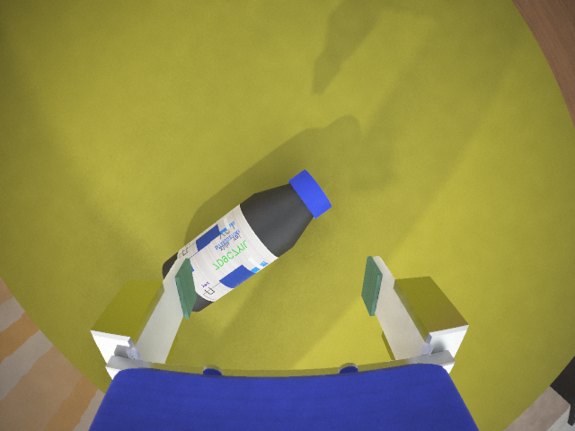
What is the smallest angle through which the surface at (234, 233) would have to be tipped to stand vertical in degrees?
Approximately 60°

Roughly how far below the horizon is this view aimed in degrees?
Approximately 78°

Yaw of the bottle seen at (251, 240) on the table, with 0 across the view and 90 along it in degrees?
Approximately 36°

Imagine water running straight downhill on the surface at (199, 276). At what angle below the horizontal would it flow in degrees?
Approximately 8°

